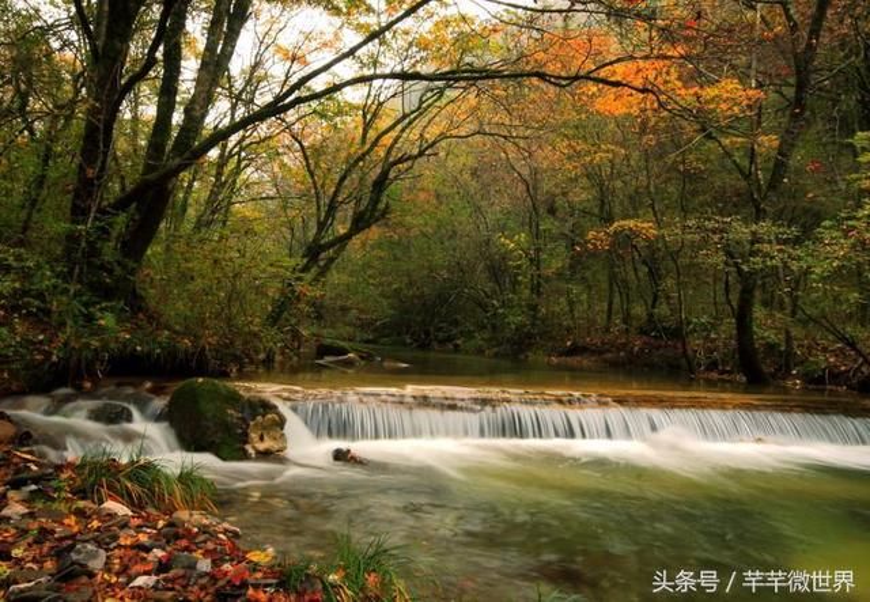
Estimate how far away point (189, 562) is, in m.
3.875
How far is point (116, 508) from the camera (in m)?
4.756
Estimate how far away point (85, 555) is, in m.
3.676
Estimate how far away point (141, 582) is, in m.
3.551
